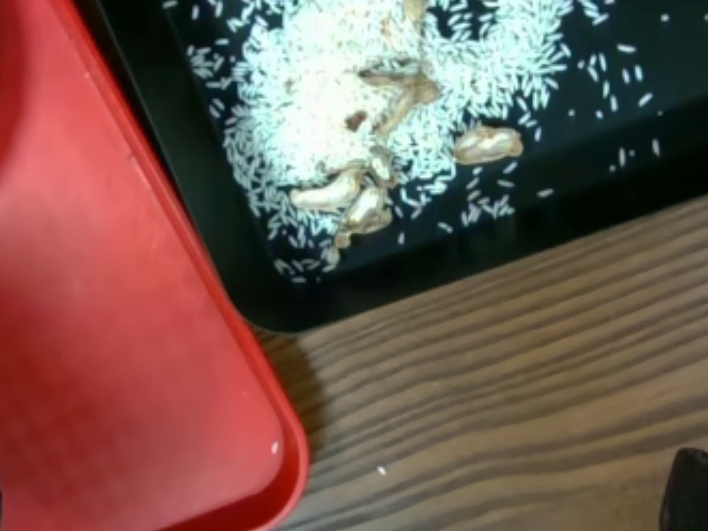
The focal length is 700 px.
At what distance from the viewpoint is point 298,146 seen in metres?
0.300

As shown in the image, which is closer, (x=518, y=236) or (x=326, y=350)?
(x=518, y=236)

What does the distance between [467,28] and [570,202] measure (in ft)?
0.272

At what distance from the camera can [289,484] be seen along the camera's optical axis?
0.337m

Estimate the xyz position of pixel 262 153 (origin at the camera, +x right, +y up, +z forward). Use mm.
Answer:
(-41, 50, 305)

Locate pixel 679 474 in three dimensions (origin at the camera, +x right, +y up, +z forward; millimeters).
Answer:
(43, -28, 95)

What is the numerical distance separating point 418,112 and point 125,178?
0.139 meters

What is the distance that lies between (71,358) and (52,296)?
33 millimetres

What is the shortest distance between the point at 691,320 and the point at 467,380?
0.324 feet

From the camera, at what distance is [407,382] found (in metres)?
0.327

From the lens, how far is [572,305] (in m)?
0.306

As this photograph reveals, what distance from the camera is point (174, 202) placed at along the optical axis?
11.93 inches

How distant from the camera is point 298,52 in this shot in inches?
11.34

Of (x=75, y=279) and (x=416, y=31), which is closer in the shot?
(x=416, y=31)

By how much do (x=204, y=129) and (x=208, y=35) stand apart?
41 millimetres

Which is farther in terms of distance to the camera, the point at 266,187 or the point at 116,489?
the point at 116,489

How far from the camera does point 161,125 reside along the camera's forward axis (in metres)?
0.279

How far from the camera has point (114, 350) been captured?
343 millimetres

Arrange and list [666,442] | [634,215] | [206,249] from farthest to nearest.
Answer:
[666,442]
[206,249]
[634,215]

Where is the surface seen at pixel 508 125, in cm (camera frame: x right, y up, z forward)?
(6.4, 5.8, 28.7)

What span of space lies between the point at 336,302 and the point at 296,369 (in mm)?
47

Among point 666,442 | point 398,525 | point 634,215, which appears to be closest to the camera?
point 634,215

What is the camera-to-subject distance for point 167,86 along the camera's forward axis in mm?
289
